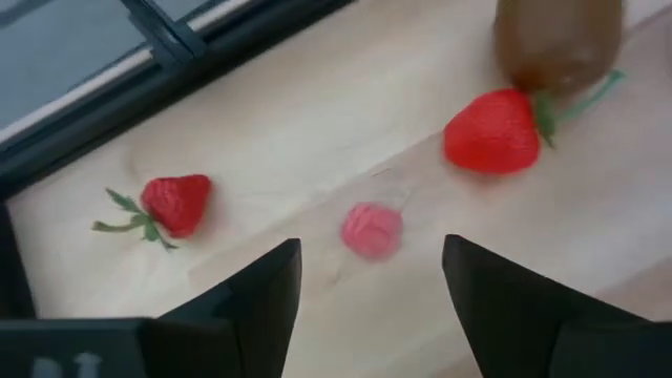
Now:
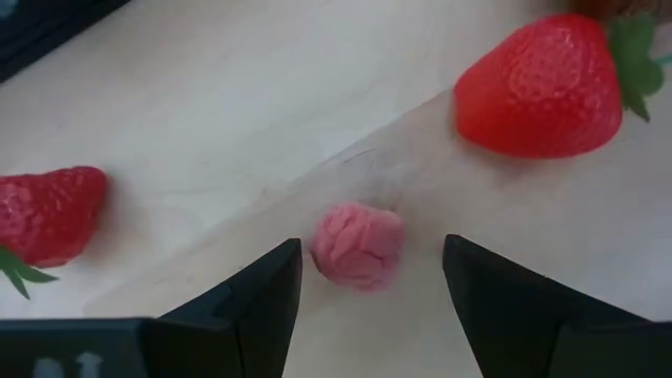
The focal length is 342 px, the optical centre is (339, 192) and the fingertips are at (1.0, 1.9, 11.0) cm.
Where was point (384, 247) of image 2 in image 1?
[389, 226]
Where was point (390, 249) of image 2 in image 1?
[393, 227]
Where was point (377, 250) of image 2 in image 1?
[384, 227]
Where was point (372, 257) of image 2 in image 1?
[380, 232]
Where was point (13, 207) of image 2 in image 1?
[169, 195]
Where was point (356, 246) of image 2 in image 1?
[370, 224]
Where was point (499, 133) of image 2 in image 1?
[469, 157]
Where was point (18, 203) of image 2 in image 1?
[171, 192]
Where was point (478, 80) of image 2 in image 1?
[457, 125]
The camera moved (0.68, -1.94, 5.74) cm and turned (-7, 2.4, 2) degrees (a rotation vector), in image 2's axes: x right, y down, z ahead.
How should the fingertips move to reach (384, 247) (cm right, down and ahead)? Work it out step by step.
Match in image 1: (389, 226)
Lens distortion: small
With the camera's turn undone = (389, 226) rotated by (7, -2.4, -2) degrees = (375, 183)
Shift in y = 183 - 247 = -64 px
Pixels from centre = 183 - 192 = -9 px
Depth = (focal length * move down - pixels from centre * move ahead) / shift = (342 * (-1.94) - (-9) * 5.74) / (-64) = (-663.48 - (-51.66)) / (-64) = -611.82 / (-64) = 9.6 cm
Right of the camera = (x - centre x) * depth / focal length = (384 - 339) * 9.6 / 342 = 1.3 cm
Down from the camera = (y - centre y) * depth / focal length = (247 - 192) * 9.6 / 342 = 1.5 cm
Offset = (right, down, depth) - fingertips = (1.3, 1.5, 9.6) - (1.0, 1.9, 11.0) = (0.3, -0.4, -1.4) cm
Between the fingers? yes
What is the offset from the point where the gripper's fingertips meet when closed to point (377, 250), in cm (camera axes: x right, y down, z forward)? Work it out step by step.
Match in image 1: (384, 227)
Lens distortion: small
With the camera's turn undone = (384, 227) rotated by (7, -2.4, -2) degrees = (370, 184)
Shift in y = 184 - 250 = -66 px
Pixels from centre = 184 - 192 = -8 px
Depth = (focal length * move down - pixels from centre * move ahead) / shift = (342 * (-1.94) - (-8) * 5.74) / (-66) = (-663.48 - (-45.92)) / (-66) = -617.56 / (-66) = 9.4 cm
Right of the camera = (x - centre x) * depth / focal length = (377 - 339) * 9.4 / 342 = 1.0 cm
Down from the camera = (y - centre y) * depth / focal length = (250 - 192) * 9.4 / 342 = 1.6 cm
Offset = (right, down, depth) - fingertips = (1.0, 1.6, 9.4) - (1.0, 1.9, 11.0) = (0.0, -0.3, -1.6) cm
Between the fingers? yes
